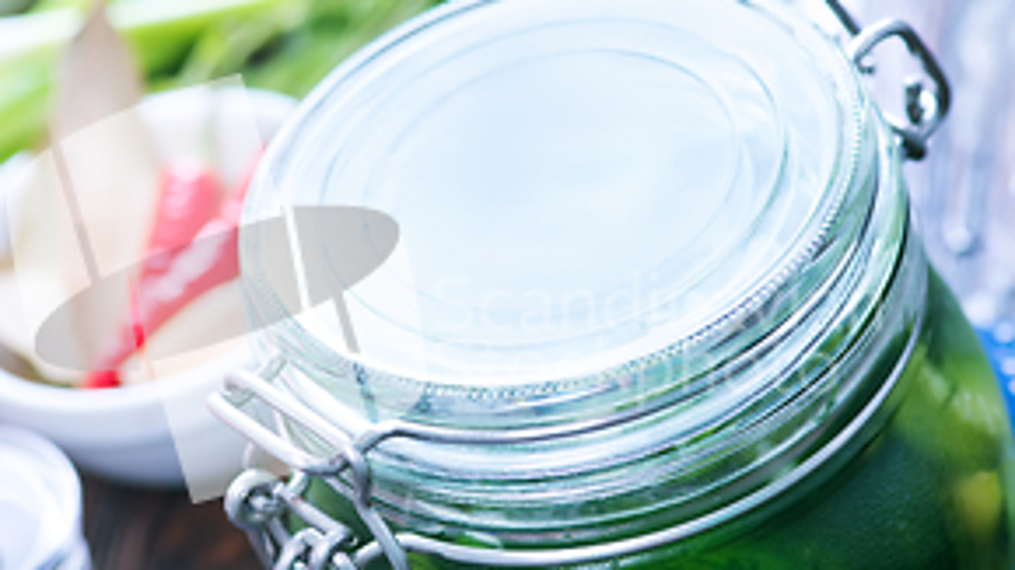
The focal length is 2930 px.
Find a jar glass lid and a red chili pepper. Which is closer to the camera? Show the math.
Jar glass lid: pixel (572, 190), depth ≈ 44.0 cm
Red chili pepper: pixel (180, 281), depth ≈ 52.5 cm
Comparison: 44.0 < 52.5
Closer: jar glass lid
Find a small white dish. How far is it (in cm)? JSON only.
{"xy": [131, 410], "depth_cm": 51.8}
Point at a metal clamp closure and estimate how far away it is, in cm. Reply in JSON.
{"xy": [320, 564], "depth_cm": 42.4}
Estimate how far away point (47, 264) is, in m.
0.551
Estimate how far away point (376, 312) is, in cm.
43.3
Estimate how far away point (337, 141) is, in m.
0.455
